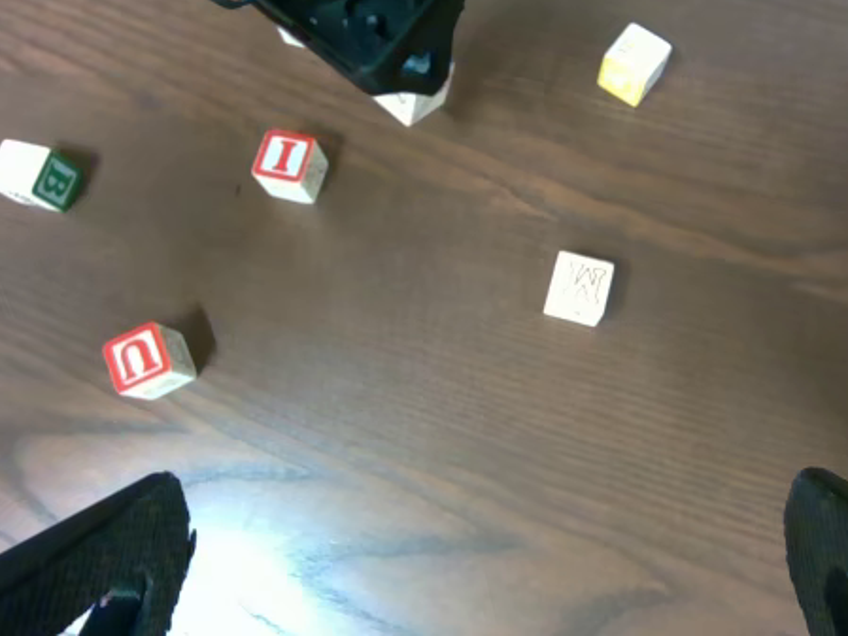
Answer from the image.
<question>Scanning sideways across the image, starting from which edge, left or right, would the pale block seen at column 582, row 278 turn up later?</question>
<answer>left</answer>
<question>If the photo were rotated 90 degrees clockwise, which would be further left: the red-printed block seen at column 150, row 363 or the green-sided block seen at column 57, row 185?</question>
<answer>the red-printed block</answer>
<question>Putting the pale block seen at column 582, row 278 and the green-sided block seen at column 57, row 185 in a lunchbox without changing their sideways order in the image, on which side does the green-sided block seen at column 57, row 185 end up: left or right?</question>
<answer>left</answer>
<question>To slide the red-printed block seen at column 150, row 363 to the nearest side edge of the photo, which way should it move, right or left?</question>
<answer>left</answer>
